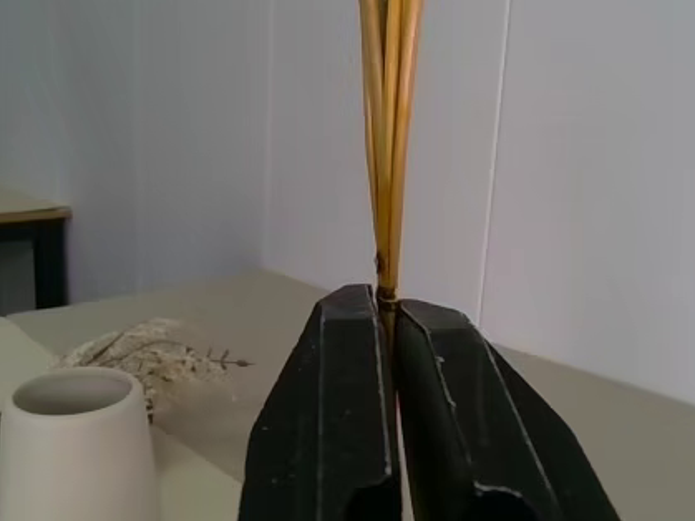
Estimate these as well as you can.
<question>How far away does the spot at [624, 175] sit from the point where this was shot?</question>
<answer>64.4 cm</answer>
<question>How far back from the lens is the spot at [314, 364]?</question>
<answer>7.2 cm</answer>
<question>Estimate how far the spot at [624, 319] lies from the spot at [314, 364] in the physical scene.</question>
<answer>65.6 cm</answer>
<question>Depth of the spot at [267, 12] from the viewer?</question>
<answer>91.3 cm</answer>
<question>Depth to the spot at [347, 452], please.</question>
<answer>6.1 cm</answer>
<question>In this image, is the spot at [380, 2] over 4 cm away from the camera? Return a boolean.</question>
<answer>true</answer>
